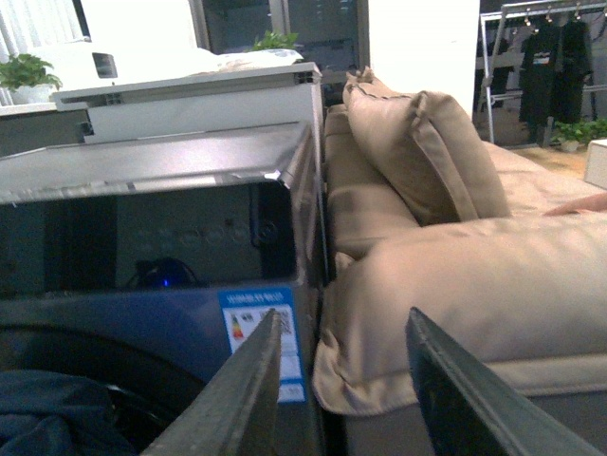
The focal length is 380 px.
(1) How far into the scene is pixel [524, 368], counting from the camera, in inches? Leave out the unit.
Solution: 13.2
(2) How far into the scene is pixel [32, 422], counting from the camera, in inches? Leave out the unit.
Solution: 12.1
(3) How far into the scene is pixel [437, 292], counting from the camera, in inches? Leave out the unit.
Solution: 14.1
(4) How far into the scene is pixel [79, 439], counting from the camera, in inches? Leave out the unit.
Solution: 13.0
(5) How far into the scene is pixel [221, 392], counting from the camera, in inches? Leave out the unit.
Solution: 2.8
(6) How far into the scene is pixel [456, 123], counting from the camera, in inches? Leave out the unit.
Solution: 22.8
